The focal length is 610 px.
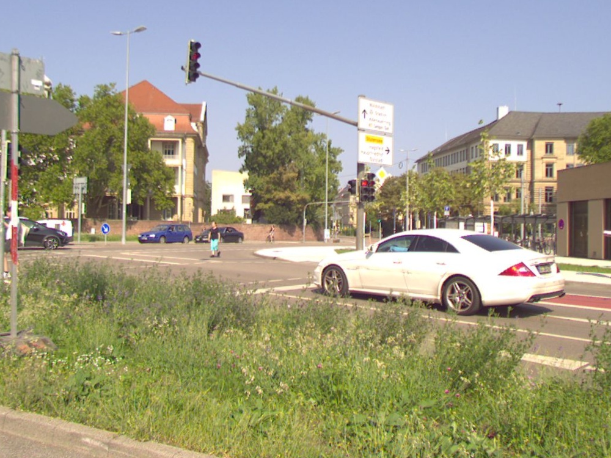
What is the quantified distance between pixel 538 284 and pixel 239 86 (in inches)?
447

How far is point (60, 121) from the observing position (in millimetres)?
5888

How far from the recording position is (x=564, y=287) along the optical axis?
404 inches

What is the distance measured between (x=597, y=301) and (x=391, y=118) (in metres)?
12.7

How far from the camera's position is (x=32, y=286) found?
28.1 feet

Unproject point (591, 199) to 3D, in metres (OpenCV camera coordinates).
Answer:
(13.94, -1.39, 30.52)

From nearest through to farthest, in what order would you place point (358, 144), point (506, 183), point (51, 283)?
point (51, 283), point (358, 144), point (506, 183)

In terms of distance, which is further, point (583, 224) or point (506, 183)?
point (583, 224)

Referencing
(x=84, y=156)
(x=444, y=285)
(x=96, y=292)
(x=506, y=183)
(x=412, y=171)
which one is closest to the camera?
(x=96, y=292)

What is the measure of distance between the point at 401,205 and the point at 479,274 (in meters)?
34.1

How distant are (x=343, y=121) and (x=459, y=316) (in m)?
13.0

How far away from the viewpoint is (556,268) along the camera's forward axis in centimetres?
1040

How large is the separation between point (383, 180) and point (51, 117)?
59.3 ft

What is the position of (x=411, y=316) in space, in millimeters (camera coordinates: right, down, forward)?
(1726, 1385, 10186)

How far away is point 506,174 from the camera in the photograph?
25.3m

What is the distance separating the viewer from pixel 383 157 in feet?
75.8

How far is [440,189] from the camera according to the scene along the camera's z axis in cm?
3237

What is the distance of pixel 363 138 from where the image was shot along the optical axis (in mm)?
22391

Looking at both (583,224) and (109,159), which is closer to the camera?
(583,224)

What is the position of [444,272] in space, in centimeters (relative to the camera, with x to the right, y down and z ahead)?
(235, 70, 1052)

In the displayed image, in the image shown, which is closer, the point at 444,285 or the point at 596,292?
the point at 444,285

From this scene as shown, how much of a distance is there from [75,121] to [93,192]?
72086 mm

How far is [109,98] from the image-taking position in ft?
247
